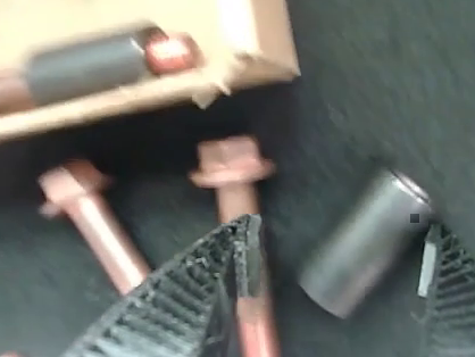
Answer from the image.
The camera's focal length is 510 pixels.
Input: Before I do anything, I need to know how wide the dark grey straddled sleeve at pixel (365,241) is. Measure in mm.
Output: 16 millimeters
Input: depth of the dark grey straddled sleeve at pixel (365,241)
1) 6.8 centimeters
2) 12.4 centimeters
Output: 2) 12.4 centimeters
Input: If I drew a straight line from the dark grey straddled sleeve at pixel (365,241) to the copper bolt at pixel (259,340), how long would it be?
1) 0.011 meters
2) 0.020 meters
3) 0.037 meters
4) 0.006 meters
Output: 3) 0.037 meters
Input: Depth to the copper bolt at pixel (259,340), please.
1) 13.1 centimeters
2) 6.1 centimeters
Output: 1) 13.1 centimeters
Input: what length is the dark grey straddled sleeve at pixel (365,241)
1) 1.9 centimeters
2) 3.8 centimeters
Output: 2) 3.8 centimeters
